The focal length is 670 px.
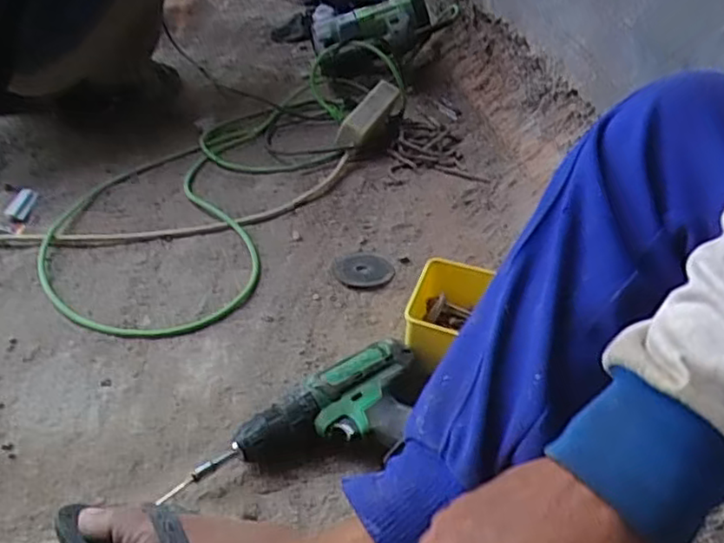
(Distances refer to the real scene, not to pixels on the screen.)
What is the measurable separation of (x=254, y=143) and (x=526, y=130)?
1.448 ft

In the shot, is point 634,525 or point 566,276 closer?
point 634,525

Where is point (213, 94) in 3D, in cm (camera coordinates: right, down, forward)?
(-27.5, -33.0, 125.3)

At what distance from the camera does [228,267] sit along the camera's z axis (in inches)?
33.54

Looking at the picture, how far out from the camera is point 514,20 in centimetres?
103.2

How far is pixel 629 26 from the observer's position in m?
0.71

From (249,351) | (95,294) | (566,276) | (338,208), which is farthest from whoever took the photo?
(338,208)

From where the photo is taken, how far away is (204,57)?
4.651 ft

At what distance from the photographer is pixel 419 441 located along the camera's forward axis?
43.4 centimetres

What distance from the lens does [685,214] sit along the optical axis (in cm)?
43.2

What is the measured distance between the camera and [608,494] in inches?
11.23

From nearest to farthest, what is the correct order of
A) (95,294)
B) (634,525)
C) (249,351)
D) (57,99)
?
(634,525) → (249,351) → (95,294) → (57,99)

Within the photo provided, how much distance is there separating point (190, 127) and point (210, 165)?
0.21 metres

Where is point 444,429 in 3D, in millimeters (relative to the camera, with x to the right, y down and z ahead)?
(52, 101, 429)

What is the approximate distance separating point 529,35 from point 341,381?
61.4 centimetres

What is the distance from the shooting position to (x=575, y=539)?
0.907ft

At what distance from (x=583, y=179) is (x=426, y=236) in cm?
45.8

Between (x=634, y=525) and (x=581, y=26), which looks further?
(x=581, y=26)

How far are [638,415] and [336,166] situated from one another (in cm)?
81.0

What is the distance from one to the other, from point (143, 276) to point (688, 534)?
27.27 inches

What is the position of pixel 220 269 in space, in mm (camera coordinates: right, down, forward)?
(-178, -3, 850)

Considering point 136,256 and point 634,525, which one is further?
point 136,256

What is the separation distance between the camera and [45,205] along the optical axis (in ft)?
3.18
